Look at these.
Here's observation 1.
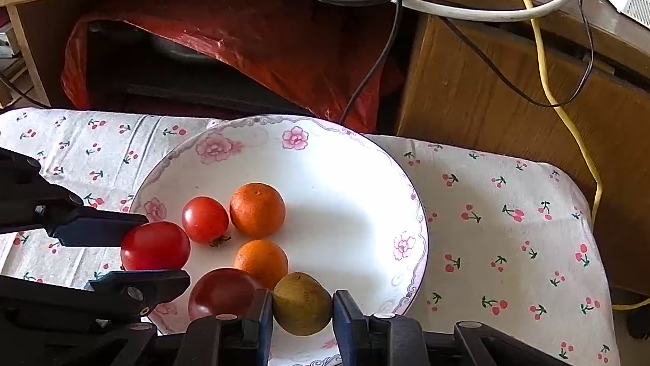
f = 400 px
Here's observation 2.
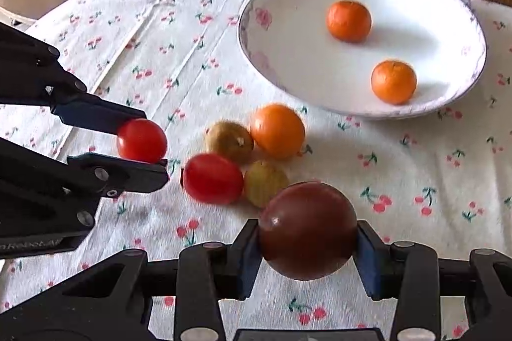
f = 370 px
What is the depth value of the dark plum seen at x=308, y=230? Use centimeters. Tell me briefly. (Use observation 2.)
Looks like 12.2 centimeters.
